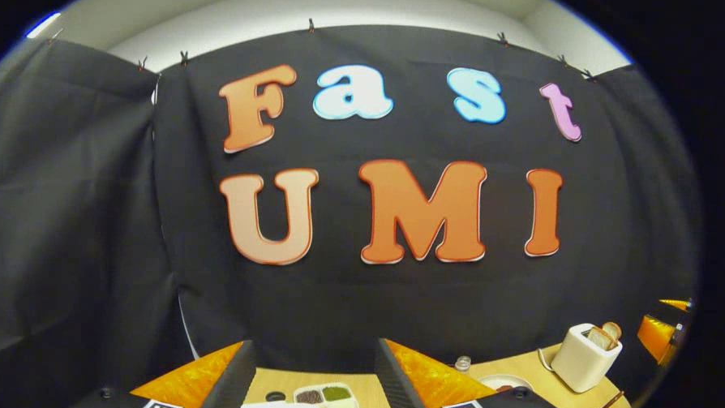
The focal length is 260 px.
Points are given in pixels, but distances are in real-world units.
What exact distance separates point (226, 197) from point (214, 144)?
0.222 meters

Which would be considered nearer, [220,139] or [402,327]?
[402,327]

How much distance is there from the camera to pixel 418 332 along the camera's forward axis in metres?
0.655

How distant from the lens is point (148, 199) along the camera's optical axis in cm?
69.9

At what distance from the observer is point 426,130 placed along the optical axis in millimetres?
654

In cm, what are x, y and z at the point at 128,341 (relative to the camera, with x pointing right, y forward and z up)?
(-71.5, 44.2, -45.9)

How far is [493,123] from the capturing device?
635 millimetres

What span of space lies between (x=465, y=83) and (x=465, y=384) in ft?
2.592

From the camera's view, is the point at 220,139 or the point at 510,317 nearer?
the point at 510,317

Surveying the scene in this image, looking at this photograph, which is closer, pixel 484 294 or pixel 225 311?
pixel 484 294

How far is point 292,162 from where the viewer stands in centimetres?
71.7

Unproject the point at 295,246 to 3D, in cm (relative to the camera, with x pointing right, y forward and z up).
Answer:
(-19.3, 72.0, -14.0)

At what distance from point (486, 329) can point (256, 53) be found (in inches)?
50.61

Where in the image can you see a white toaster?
[584,357]

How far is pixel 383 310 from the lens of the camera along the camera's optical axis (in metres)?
0.670

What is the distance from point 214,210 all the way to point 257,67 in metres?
0.604

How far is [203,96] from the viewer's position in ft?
2.520

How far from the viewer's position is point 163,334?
61.1 cm
